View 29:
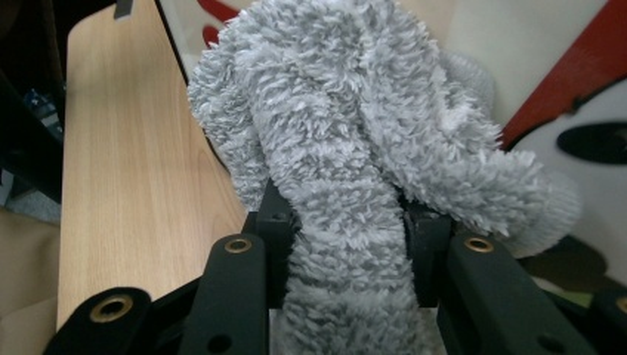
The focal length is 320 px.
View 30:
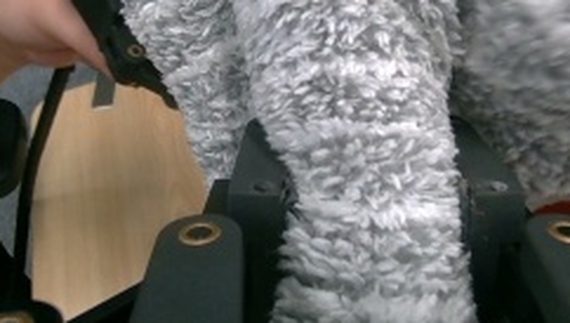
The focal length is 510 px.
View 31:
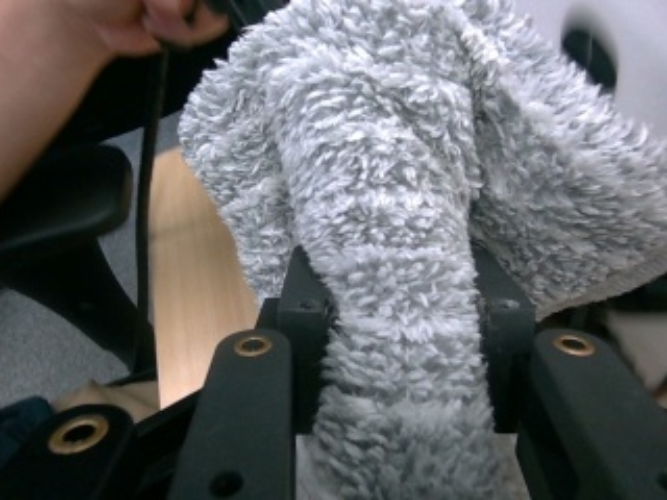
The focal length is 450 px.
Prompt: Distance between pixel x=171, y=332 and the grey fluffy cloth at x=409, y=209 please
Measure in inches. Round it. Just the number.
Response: 14

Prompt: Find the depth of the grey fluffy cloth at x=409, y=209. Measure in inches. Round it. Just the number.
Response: 3

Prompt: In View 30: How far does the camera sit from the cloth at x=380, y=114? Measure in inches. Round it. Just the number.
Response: 3

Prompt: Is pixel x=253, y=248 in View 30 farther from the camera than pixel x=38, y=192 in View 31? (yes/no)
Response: No.

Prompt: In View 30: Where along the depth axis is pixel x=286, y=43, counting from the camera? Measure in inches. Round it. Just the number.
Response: 3

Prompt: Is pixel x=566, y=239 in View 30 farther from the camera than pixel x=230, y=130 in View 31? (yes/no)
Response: No.

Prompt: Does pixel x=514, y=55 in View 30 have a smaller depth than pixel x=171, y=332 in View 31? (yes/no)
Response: Yes.

